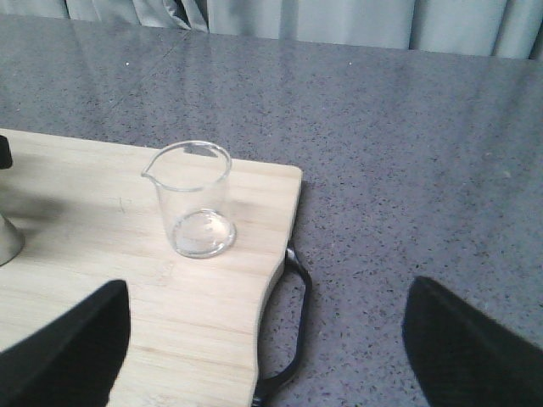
### How far is the spot at <355, 120> from the spot at <442, 95>? [centimetres] A rough figure will do. Say it as you would aloud.
Thirteen centimetres

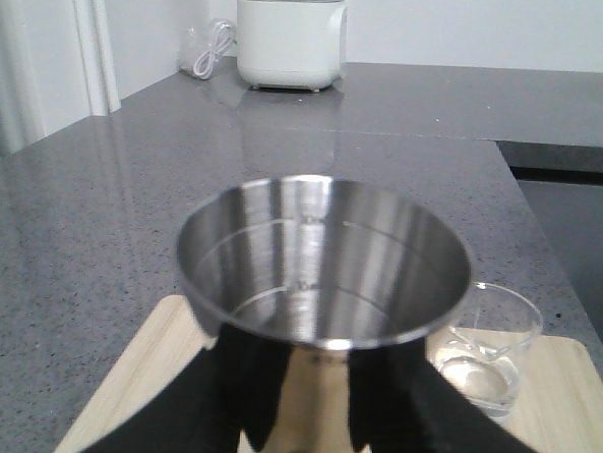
### How far is the spot at <459, 438> from the spot at <528, 249>? [centimetres] A rough figure will do. Say it as you would aloud.
Forty-one centimetres

